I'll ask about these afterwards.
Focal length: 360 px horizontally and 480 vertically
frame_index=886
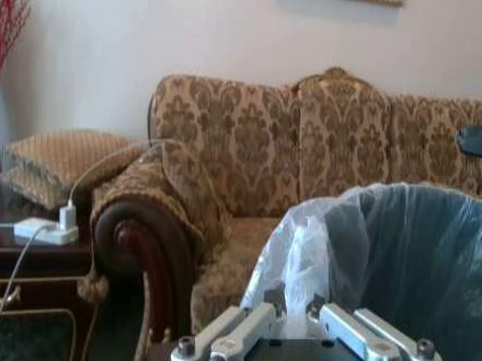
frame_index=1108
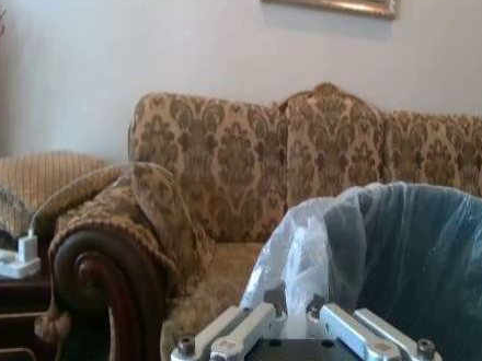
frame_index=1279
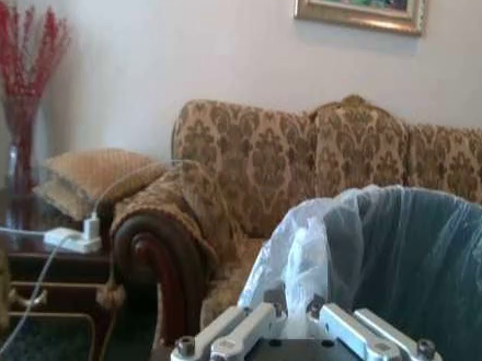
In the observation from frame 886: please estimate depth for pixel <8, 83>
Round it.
197 cm
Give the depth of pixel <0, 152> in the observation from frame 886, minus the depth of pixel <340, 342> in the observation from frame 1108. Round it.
172 cm
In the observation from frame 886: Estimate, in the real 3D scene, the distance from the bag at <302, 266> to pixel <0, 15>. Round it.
215 cm
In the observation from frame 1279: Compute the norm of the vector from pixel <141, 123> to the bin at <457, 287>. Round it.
205 cm
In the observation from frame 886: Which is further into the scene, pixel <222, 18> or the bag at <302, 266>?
pixel <222, 18>
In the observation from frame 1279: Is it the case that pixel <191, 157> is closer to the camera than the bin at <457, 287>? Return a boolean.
false
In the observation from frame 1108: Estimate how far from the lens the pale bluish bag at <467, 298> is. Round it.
25 cm
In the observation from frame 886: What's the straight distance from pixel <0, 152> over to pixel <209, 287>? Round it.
130 cm
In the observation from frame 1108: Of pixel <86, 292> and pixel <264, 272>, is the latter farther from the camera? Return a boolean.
false
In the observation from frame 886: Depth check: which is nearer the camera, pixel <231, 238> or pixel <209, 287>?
pixel <209, 287>
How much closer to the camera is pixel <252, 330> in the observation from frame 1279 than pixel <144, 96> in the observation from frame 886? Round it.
187 cm
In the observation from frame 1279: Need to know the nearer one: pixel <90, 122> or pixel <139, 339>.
pixel <139, 339>
